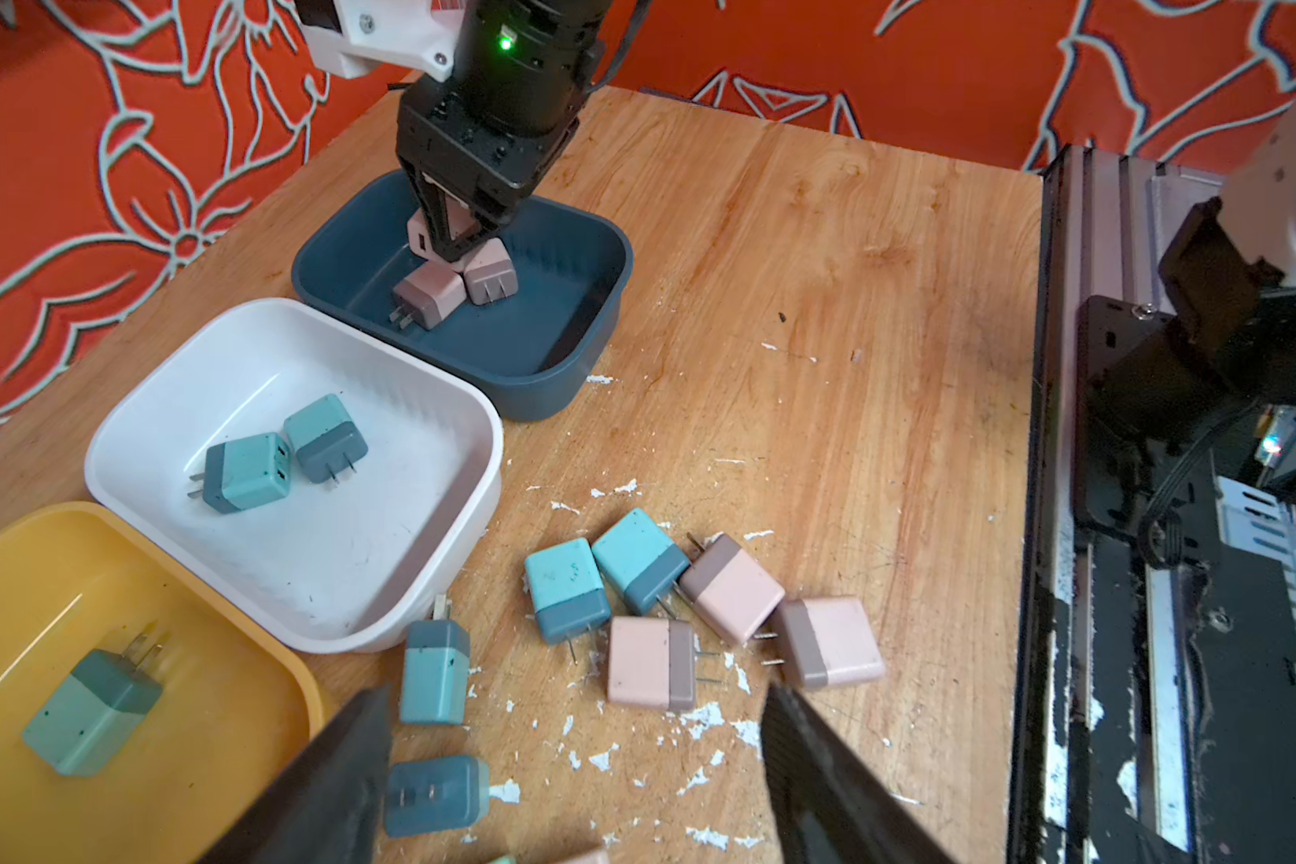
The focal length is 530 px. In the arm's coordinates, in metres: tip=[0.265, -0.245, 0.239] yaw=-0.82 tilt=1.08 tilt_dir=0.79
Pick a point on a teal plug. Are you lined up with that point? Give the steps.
Teal plug: at (434, 796)
Where the gripper would land if lowered vertically: (601, 773)
Error right in the image ≈ -0.073 m
Error up in the image ≈ -0.010 m
Image right, in the arm's axes = (cos(yaw), sin(yaw)) = (cos(-0.82), sin(-0.82)) = (0.682, -0.731)
Image up, in the arm's axes = (-sin(yaw), cos(yaw)) = (0.731, 0.682)
Move = error right * image right + error up * image up = -0.073 * (0.682, -0.731) + (-0.010) * (0.731, 0.682) = (-0.057, 0.047) m
Target = tip + move = (0.265, -0.245) + (-0.057, 0.047) = (0.208, -0.198) m
Distance to move = sqrt((-0.057)^2 + 0.047^2) = 0.074 m
Lined up (within 0.02 m)? 0.074 >= 0.02, so no
